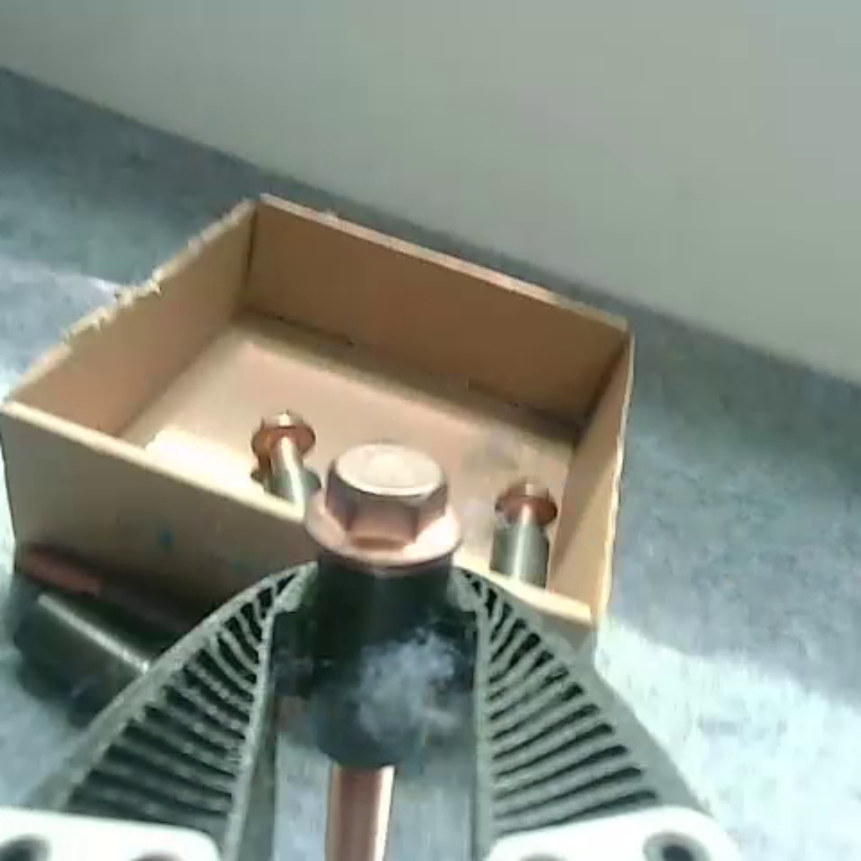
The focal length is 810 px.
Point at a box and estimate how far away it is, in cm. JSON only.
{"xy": [298, 309], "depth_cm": 32.6}
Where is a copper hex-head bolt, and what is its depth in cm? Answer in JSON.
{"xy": [282, 440], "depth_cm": 25.9}
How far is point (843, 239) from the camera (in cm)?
38.5
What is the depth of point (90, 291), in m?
0.324
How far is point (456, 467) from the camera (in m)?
0.293
